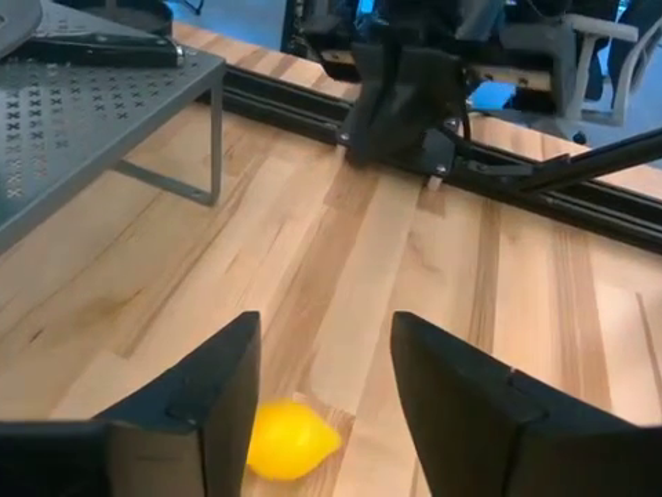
### Depth-wise, which is further back, the spot at column 400, row 442 or the lemon located at column 290, row 441? Answer in a sentence.
It would be the spot at column 400, row 442.

### How far away from the viewer does the spot at column 87, row 235 sit? Answer in a sentence.
It's about 35.5 cm away.

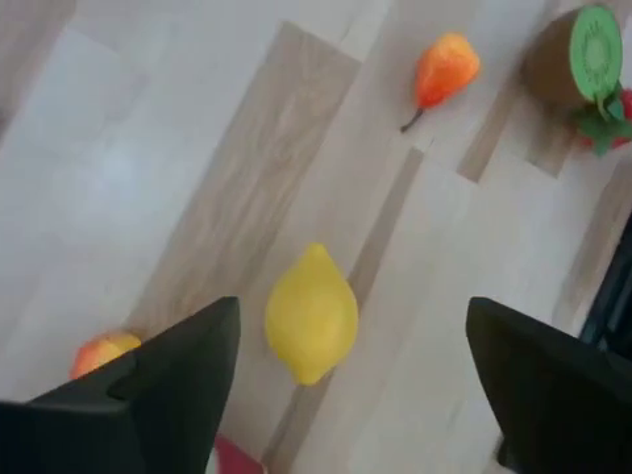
### Depth-wise, which is further back, the yellow lemon located at column 310, row 314 or the spot at column 394, row 427? Answer in a sentence.
It would be the spot at column 394, row 427.

### How far away from the viewer does the spot at column 332, row 36 sit? Answer in a sentence.
It's about 22.4 cm away.

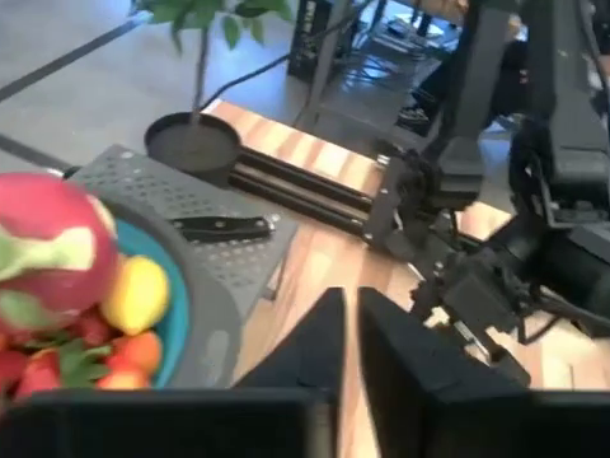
### Depth-wise, which is further back, the fruit located at column 19, row 248 or the spot at column 18, row 361? Answer in a sentence.
It would be the spot at column 18, row 361.

### How far away from the viewer does the spot at column 15, row 96 sit? Answer in a sentence.
It's about 190.8 cm away.

